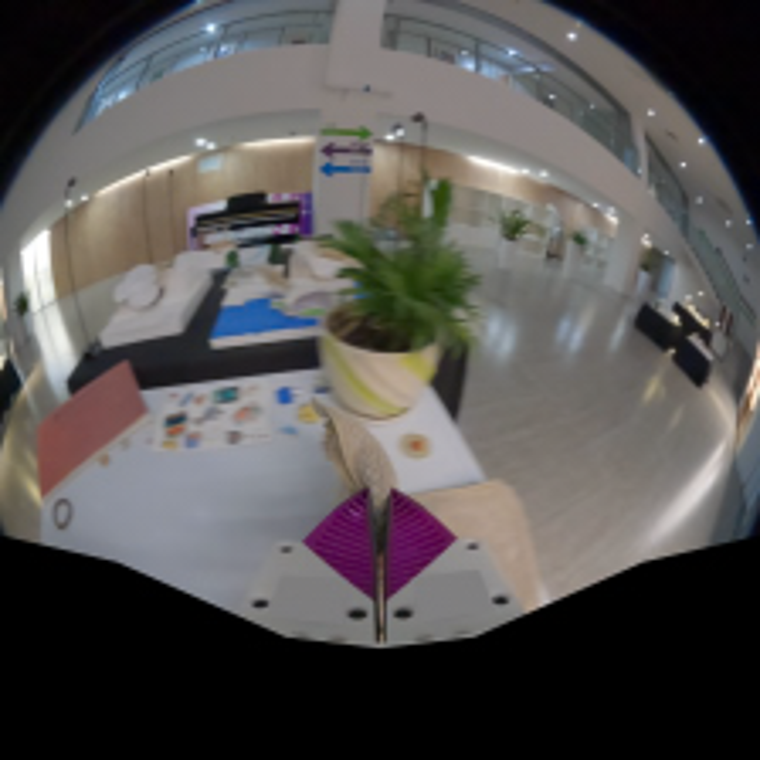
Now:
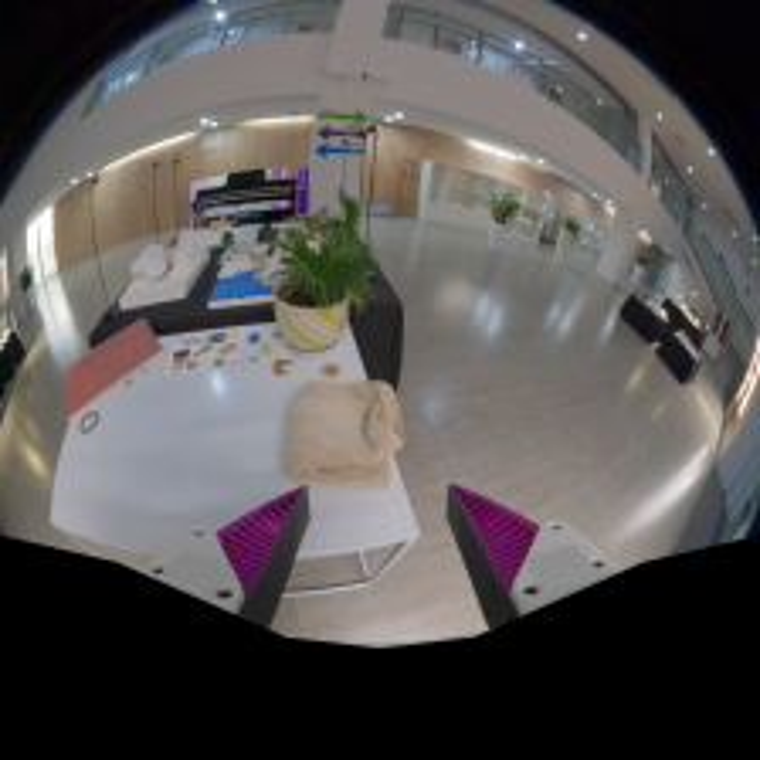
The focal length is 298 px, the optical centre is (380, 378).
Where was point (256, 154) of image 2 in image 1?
[255, 178]
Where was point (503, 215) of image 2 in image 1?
[513, 232]
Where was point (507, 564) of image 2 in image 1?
on the gripper
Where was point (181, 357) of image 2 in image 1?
[176, 426]
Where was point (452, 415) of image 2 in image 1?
[497, 454]
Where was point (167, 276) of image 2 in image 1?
[159, 305]
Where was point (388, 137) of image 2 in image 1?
[389, 157]
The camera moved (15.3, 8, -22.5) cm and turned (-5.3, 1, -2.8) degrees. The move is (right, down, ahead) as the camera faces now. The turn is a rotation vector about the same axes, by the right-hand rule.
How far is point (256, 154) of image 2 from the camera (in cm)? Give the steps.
Match in image 1: (255, 178)
Lens distortion: too large to triangulate
Estimated depth ≈ 366.1 cm
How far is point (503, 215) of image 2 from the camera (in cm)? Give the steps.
Match in image 1: (513, 232)
Lens distortion: too large to triangulate
Estimated depth ≈ 421.5 cm
